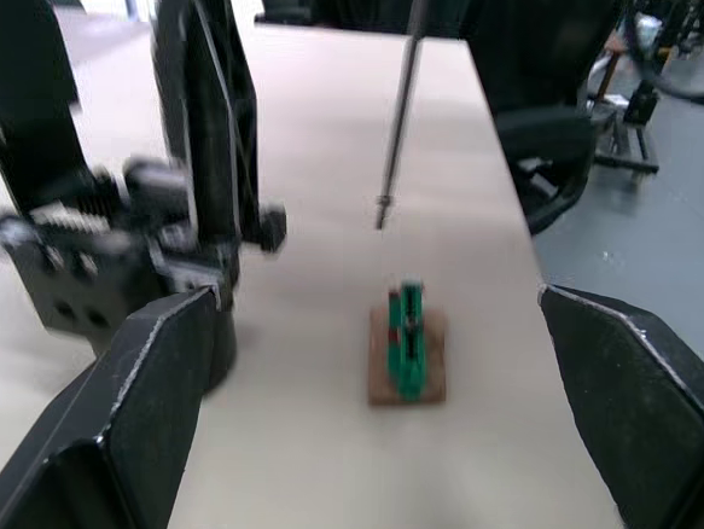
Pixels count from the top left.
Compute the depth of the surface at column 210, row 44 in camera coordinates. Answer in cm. 10.7 centimetres
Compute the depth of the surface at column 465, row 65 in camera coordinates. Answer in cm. 54.4 centimetres
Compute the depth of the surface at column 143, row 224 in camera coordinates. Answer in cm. 14.2 centimetres
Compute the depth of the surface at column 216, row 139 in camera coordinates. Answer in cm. 11.7 centimetres
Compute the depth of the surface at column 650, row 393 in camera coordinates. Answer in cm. 6.8 centimetres
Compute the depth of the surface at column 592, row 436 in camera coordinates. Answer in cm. 8.1 centimetres
